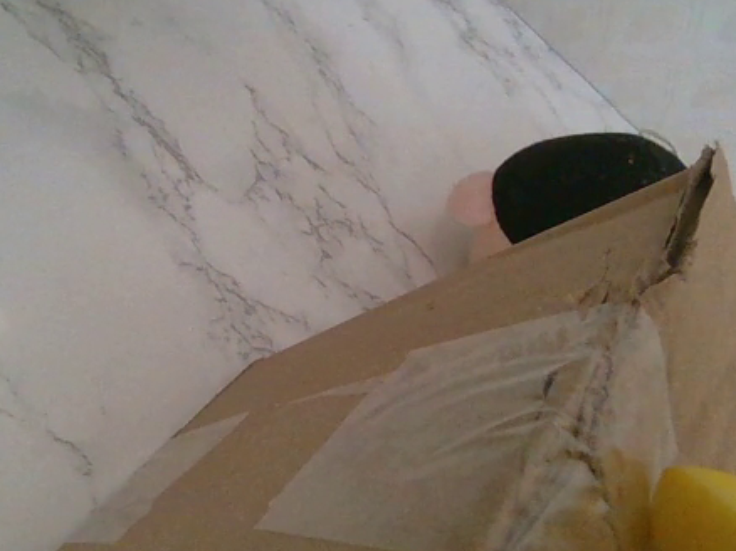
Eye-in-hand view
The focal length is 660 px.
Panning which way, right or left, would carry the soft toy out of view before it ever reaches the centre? Left.
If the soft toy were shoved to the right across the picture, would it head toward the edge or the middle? The edge.
